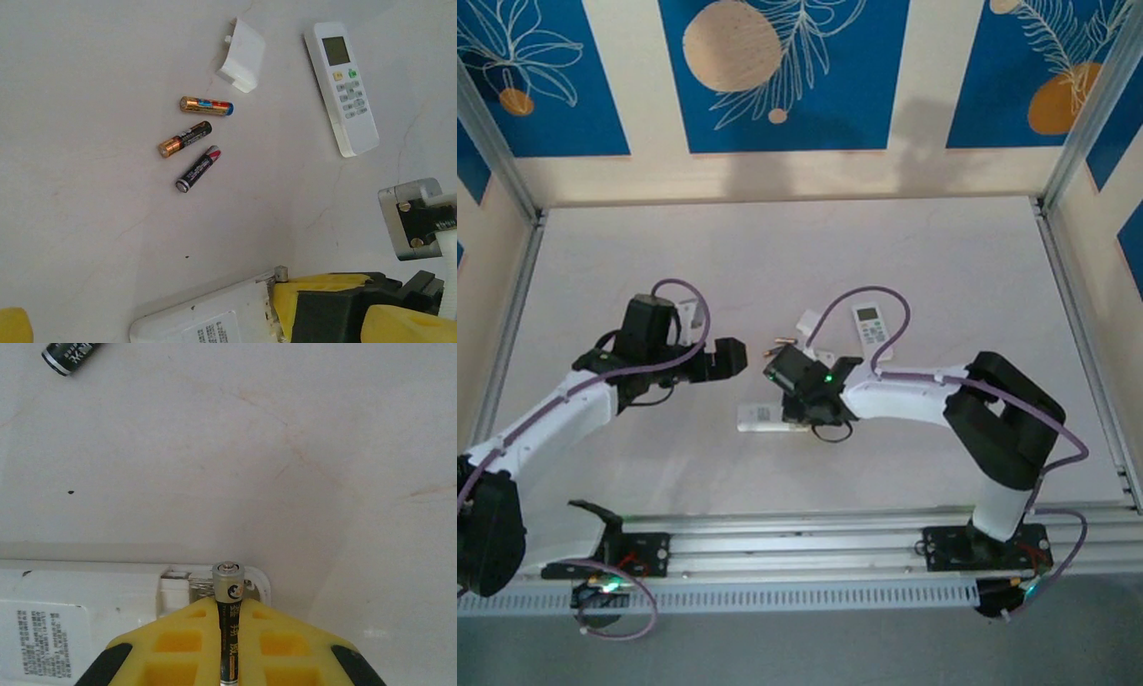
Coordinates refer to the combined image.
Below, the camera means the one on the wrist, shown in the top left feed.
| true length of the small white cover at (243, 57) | 53 mm. |
